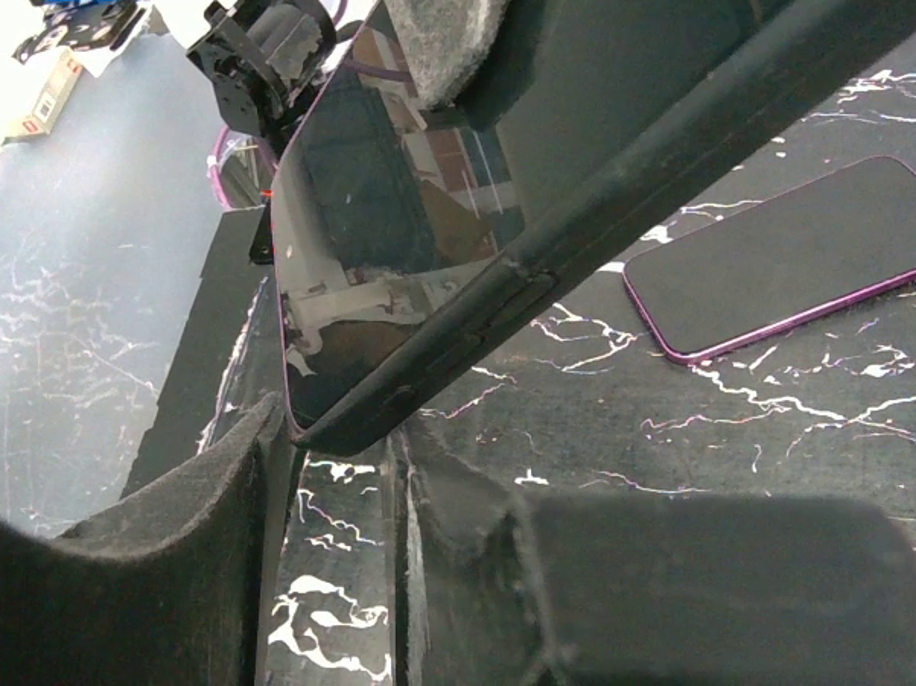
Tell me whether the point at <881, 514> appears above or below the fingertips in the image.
In the image, the point at <881, 514> is below the fingertips.
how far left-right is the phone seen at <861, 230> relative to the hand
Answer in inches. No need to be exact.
It's 10 inches to the right.
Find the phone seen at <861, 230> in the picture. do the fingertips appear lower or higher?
The fingertips are lower in the picture.
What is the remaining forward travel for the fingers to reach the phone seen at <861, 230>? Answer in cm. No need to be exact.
Around 16 centimeters to go.
